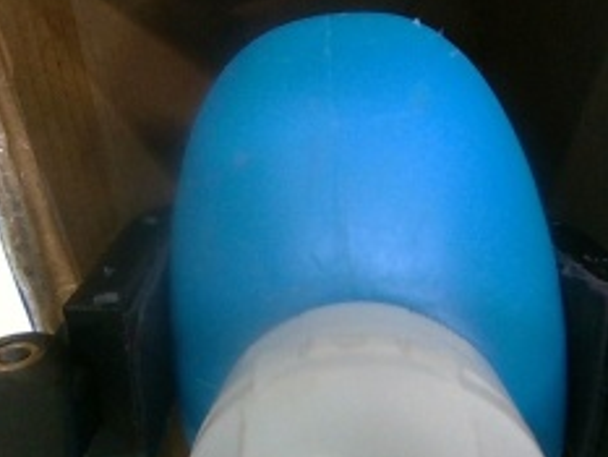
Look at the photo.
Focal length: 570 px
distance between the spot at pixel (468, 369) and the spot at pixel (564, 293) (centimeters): 3.6
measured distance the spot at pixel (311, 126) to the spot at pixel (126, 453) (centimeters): 5.2
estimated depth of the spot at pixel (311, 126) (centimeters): 8.2
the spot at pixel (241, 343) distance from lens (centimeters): 7.8
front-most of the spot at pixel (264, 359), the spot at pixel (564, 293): spot at pixel (264, 359)
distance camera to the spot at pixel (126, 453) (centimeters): 7.8
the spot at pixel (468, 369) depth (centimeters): 6.2
